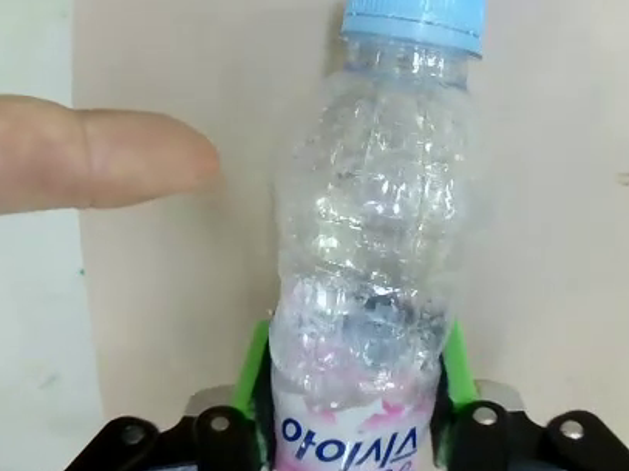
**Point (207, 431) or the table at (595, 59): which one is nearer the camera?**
point (207, 431)

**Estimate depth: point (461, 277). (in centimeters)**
around 16.5 centimeters

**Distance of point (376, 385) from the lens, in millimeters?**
around 117 millimeters

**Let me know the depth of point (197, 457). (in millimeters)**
around 99 millimeters

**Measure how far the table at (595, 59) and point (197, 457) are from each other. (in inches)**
around 5.8 inches

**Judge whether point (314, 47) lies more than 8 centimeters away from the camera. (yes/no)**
yes

